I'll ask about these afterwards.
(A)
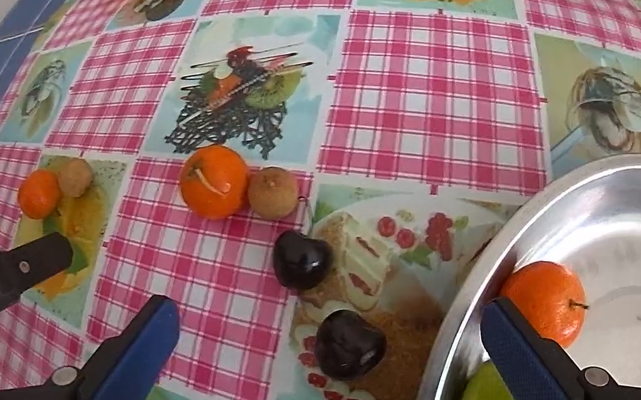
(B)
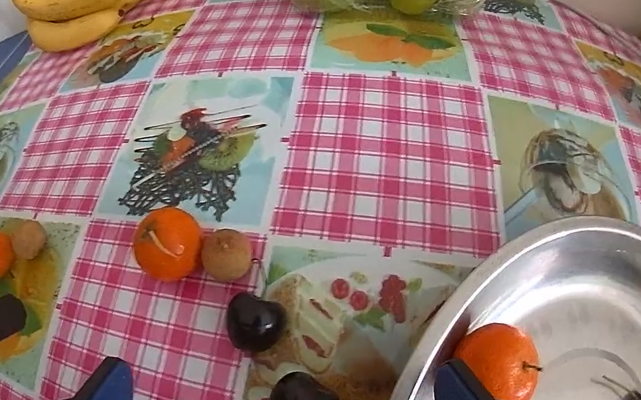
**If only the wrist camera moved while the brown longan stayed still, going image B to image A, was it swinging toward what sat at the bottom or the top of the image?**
the bottom

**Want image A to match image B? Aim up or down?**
up

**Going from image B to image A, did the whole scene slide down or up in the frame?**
up

